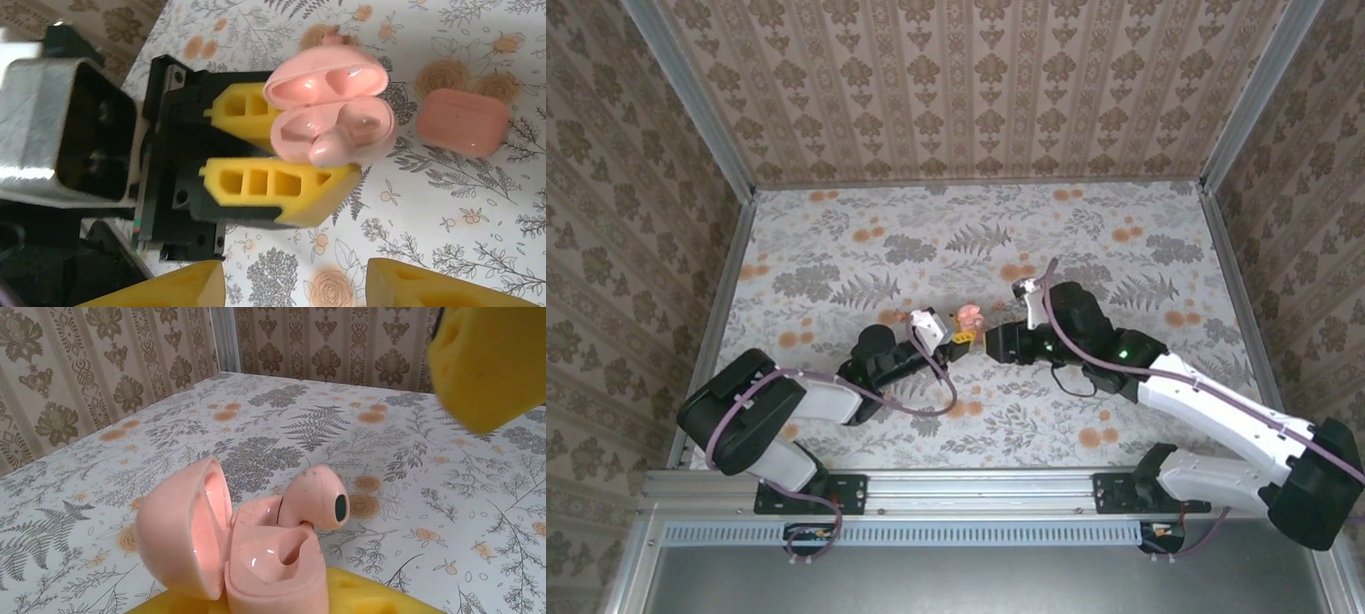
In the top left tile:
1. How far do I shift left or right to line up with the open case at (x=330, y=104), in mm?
14 mm to the right
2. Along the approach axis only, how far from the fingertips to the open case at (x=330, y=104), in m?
Around 0.060 m
